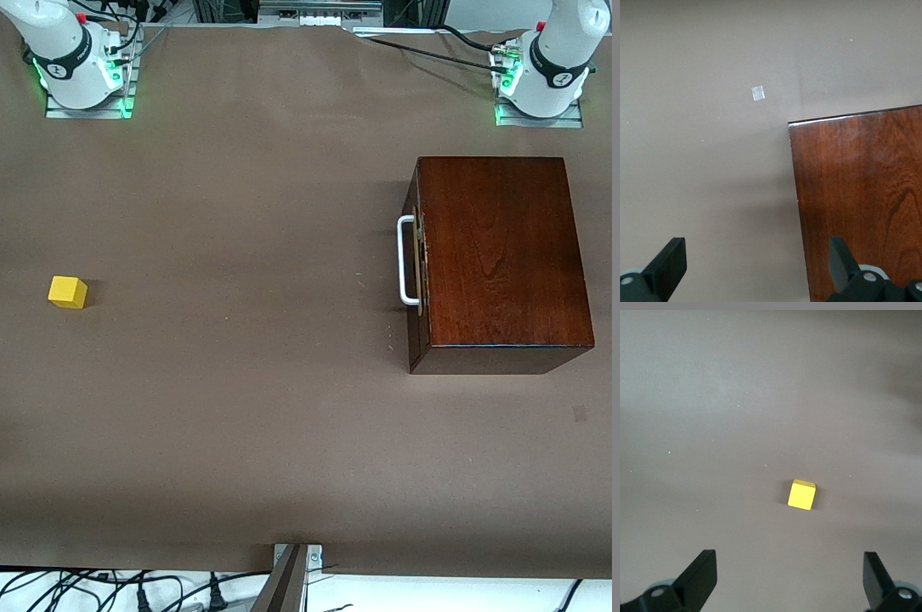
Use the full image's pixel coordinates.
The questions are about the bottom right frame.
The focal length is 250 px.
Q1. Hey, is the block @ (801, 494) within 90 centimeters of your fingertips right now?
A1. yes

